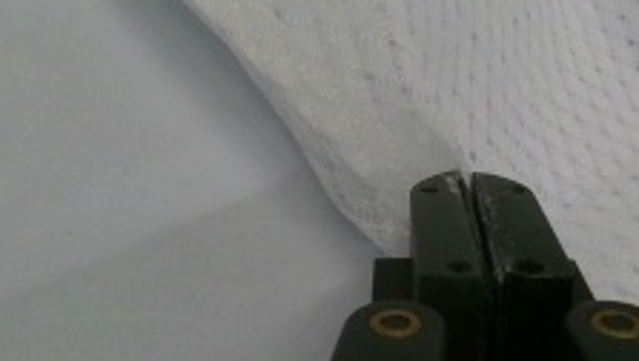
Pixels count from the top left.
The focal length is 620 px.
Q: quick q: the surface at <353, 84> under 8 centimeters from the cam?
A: no
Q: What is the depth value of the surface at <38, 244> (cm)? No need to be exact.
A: 11 centimeters
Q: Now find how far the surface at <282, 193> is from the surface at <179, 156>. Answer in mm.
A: 20 millimeters
